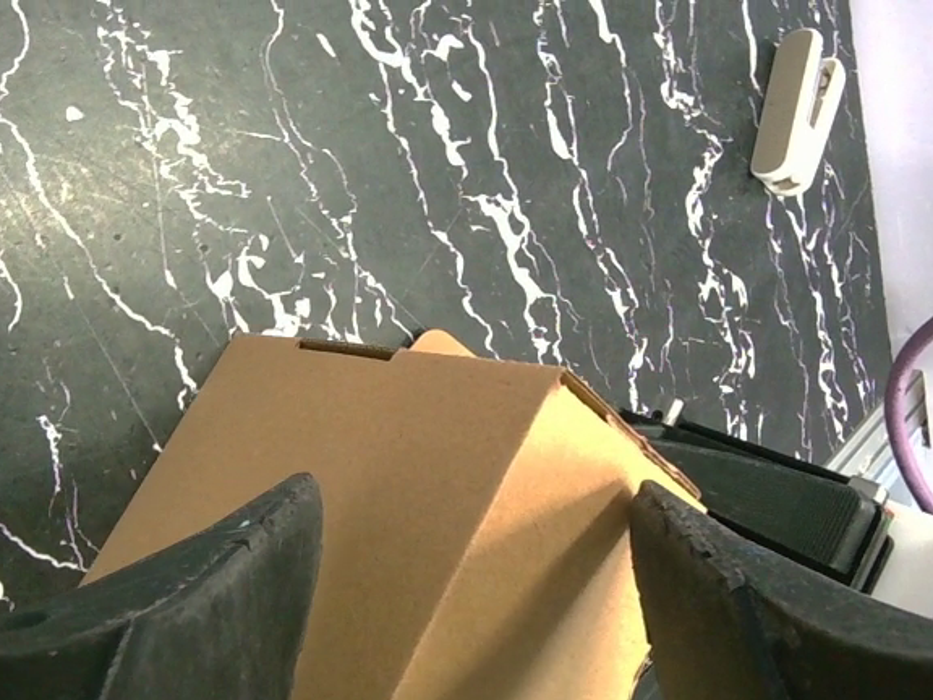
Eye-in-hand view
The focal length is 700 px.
If only the clip can be moved, which way, left or right, should it go in the camera image to line up with the gripper?
A. left B. right
-> A
Which side of the clip do I nudge, right or left, so it ends up farther from the middle of the image?
A. right B. left
-> B
